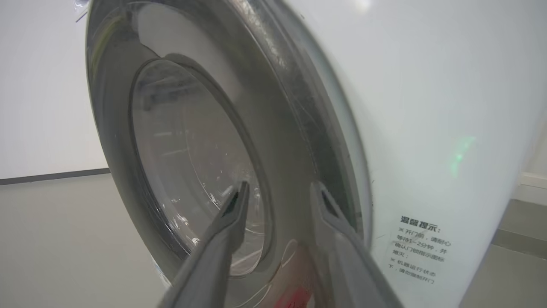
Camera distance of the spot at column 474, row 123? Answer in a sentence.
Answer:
Its depth is about 9.1 centimetres.
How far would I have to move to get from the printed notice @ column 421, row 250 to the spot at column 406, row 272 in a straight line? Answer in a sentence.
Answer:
My estimate is 2.0 centimetres.
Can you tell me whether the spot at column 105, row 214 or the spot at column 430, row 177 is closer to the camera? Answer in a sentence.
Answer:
The spot at column 430, row 177 is nearer.
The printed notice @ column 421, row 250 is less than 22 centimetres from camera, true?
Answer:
yes
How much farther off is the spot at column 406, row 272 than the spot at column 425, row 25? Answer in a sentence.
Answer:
It's 3.8 centimetres farther away.
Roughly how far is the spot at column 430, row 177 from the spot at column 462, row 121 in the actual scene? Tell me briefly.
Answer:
Roughly 3.1 centimetres in a straight line.
